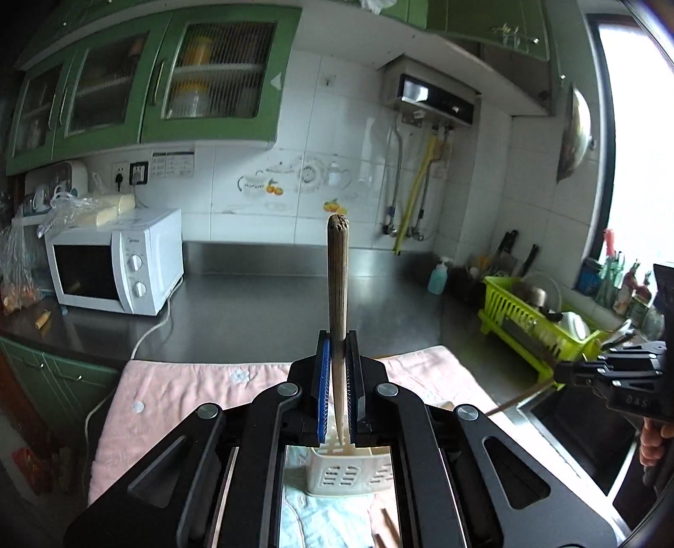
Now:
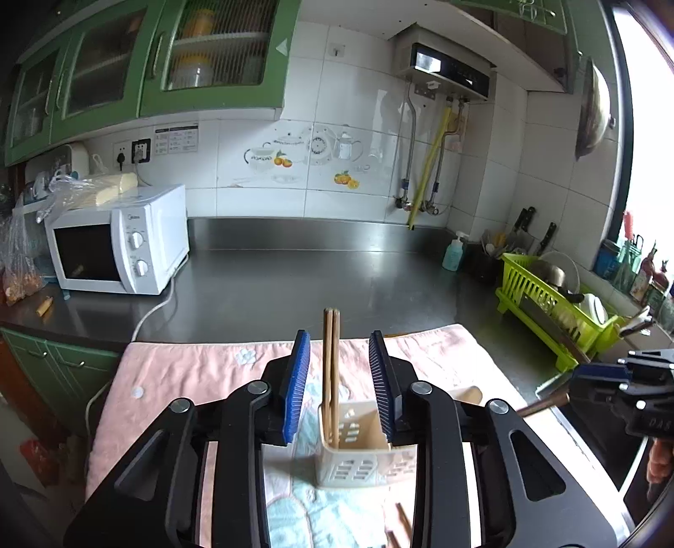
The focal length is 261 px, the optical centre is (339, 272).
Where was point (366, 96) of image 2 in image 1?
[355, 125]
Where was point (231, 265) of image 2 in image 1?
[225, 289]
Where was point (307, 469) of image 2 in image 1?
[299, 478]
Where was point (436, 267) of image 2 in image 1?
[421, 290]
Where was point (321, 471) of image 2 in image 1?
[311, 480]
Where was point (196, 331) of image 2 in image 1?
[191, 351]
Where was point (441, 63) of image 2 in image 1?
[428, 92]
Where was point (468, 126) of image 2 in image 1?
[453, 153]
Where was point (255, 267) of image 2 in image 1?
[247, 292]
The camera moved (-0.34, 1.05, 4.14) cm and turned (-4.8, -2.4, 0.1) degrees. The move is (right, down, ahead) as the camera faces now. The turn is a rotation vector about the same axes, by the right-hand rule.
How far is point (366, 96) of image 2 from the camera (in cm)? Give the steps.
In image 1: (355, 125)
Lens distortion: too large to triangulate
Depth: about 78.9 cm
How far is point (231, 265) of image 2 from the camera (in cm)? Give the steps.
In image 1: (225, 289)
Lens distortion: too large to triangulate
Depth: about 79.4 cm
